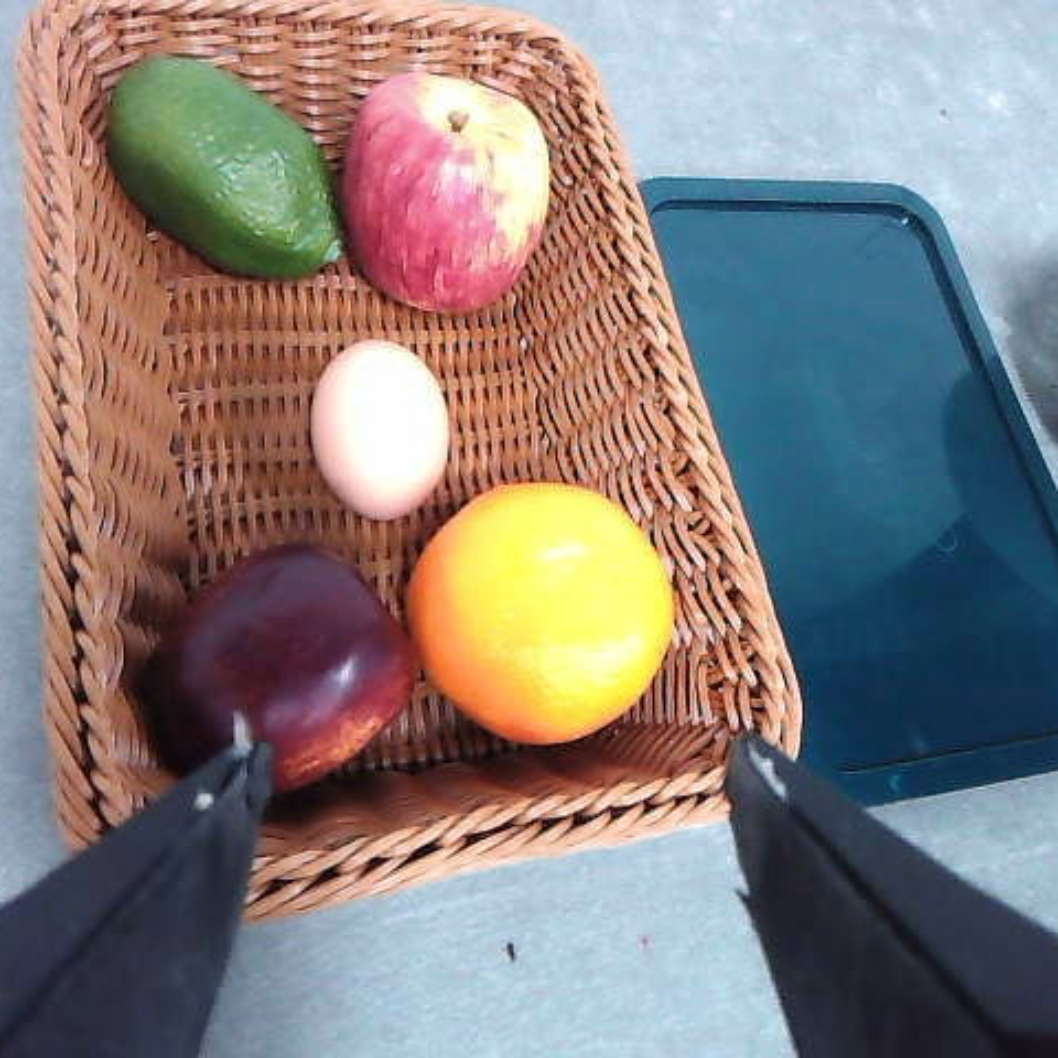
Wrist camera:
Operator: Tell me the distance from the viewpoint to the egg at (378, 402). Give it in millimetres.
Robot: It's roughly 307 mm from the lens.
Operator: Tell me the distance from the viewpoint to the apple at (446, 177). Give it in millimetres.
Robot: It's roughly 314 mm from the lens.
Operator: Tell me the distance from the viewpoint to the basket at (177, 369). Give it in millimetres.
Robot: It's roughly 337 mm from the lens.
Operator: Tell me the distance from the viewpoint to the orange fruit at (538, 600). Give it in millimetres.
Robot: It's roughly 269 mm from the lens.
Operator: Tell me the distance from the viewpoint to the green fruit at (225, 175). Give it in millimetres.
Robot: It's roughly 317 mm from the lens.
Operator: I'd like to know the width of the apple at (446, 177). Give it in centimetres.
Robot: It measures about 6.7 cm.
